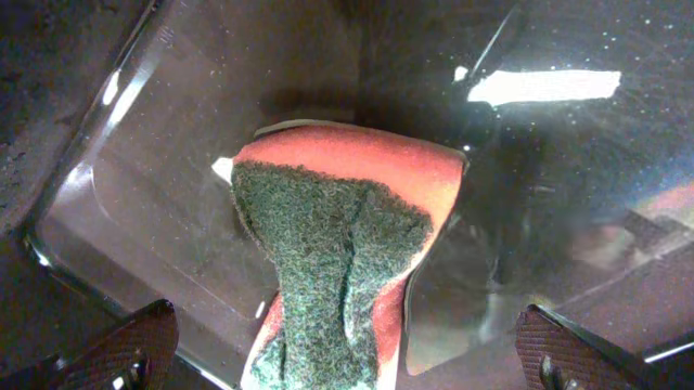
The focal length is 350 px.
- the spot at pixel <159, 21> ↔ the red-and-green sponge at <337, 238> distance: 2.7 in
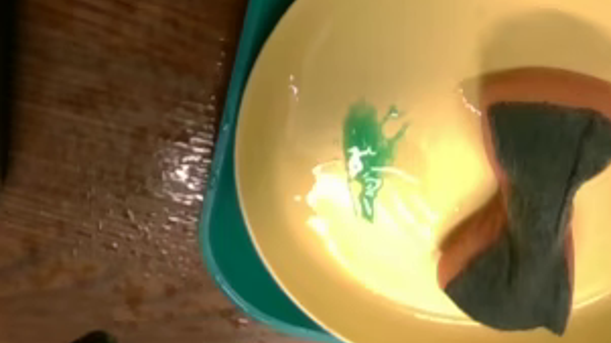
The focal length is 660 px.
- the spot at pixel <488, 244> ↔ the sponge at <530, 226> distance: 1.0 in
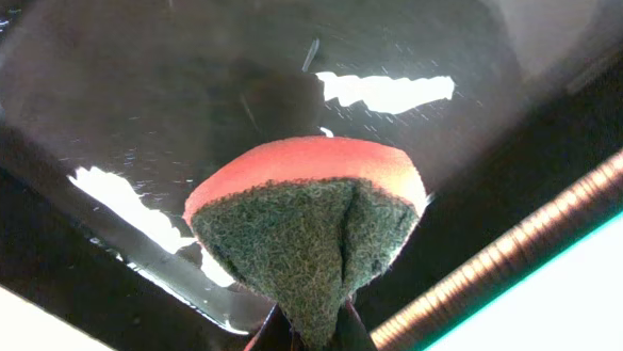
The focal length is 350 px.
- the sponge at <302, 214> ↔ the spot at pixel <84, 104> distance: 4.6 in
